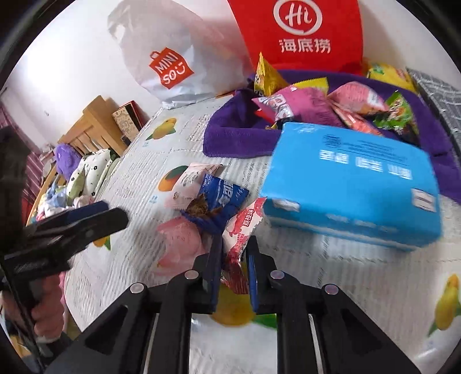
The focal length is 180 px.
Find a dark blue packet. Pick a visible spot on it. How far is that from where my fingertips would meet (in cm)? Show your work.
Where the fingertips would meet: at (235, 244), depth ≈ 12.9 cm
Dark blue packet: at (220, 201), depth ≈ 17.8 cm
Ahead = object depth − fingertip depth = 17.8 − 12.9 = 4.9 cm
Right of the fingertips ≈ -1.4 cm
Down from the fingertips ≈ -3.0 cm
Total distance = √(ahead² + right² + down²) = √(4.9² + (-1.4)² + (-3.0)²) = 5.9 cm
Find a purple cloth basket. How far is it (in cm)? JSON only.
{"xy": [230, 138], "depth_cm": 20.7}
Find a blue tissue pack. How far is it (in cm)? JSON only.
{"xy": [351, 178], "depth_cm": 10.1}
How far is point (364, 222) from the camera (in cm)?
9.1
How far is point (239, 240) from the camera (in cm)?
10.6
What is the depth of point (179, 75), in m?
0.30
